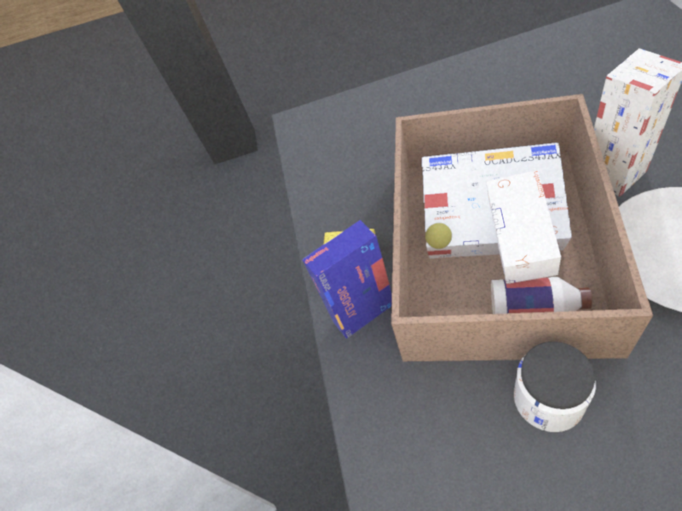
Q: The ball @ (x=438, y=235) vs the box @ (x=523, y=227): how much deeper into the scene is the first?
A: My estimate is 95 millimeters.
Q: Distance of the point at (x=36, y=229) from the lens?
A: Its depth is about 2134 millimeters.
Q: What's the depth of the point at (x=612, y=346) in this frame?
A: Roughly 634 millimeters from the viewpoint.
Q: Work out how far the point at (x=91, y=163) is from the camera's viewpoint.
A: 2323 millimeters from the camera.
Q: How far away does the point at (x=97, y=383) sit from the point where this was shot?
A: 1607 millimeters or so.
Q: How far does the camera sit from the point at (x=189, y=163)?
A: That's 2162 millimeters.
Q: The box @ (x=523, y=227) from the point at (x=97, y=383), distance?
A: The distance is about 1490 millimeters.
